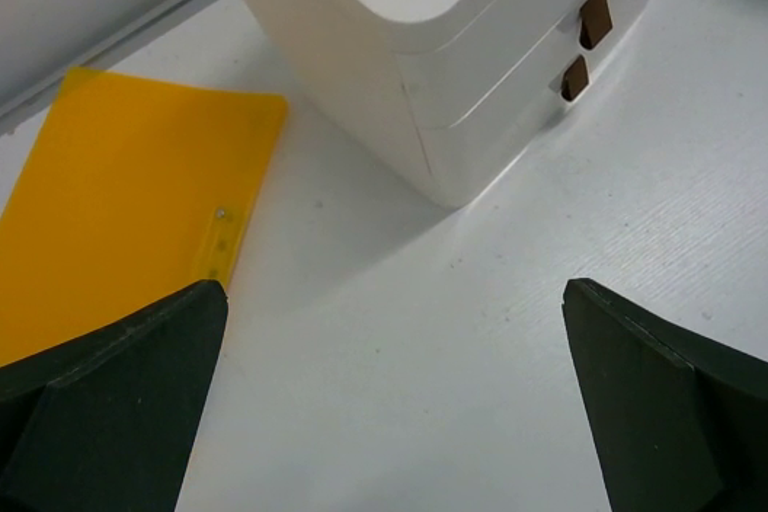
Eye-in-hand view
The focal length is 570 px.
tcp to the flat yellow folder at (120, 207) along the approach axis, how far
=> 24.5 cm.
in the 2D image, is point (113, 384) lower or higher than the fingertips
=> Lower.
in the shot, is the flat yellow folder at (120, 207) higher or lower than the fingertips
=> Higher.
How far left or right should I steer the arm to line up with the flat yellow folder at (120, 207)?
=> 25.1 cm left.
